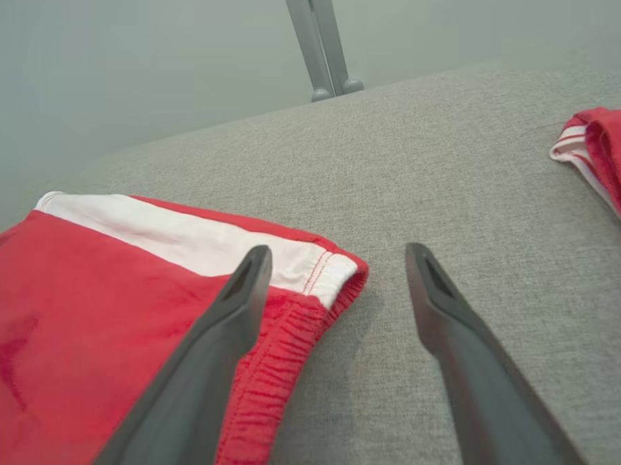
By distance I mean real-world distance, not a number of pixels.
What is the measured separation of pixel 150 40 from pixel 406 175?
0.58 m

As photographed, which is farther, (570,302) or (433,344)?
(570,302)

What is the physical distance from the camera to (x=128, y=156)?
0.38 m

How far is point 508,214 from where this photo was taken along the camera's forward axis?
6.91 inches

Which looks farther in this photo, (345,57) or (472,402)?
(345,57)

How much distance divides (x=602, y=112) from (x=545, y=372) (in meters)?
0.15

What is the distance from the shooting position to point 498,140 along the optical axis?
217 millimetres

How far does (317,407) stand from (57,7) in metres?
0.73

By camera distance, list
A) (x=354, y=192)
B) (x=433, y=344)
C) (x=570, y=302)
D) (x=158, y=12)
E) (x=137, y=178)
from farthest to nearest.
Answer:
(x=158, y=12) > (x=137, y=178) > (x=354, y=192) > (x=570, y=302) > (x=433, y=344)

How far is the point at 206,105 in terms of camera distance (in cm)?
66.8

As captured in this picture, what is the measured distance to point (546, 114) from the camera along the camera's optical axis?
224mm

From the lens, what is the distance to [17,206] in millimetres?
378

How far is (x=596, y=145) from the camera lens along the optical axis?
0.16 metres

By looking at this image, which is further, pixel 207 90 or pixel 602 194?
pixel 207 90

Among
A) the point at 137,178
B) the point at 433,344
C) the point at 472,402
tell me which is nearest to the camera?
the point at 472,402

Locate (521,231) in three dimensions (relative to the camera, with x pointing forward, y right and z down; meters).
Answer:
(0.167, 0.108, 0.000)

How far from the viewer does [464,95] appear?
271 millimetres

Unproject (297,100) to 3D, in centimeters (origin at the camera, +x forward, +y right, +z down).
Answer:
(65.2, -2.4, -25.5)

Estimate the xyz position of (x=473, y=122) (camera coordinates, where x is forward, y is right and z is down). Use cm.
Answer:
(23.9, 11.9, -8.0)

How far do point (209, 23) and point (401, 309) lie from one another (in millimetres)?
597

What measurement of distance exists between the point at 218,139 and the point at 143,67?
1.329 ft

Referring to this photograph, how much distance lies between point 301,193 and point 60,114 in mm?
707

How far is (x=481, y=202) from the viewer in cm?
18.5
